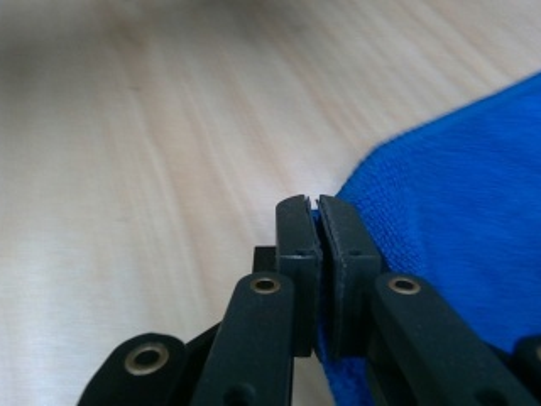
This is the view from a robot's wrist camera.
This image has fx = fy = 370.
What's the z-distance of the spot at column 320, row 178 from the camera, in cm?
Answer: Approximately 13.5 cm
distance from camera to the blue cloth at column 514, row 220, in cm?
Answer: Approximately 11.9 cm
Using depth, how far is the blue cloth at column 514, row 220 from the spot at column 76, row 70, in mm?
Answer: Approximately 196 mm
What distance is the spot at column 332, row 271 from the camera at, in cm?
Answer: Approximately 7.9 cm
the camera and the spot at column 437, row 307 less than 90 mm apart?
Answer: Yes
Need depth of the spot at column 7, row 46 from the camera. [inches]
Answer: Approximately 7.6 in
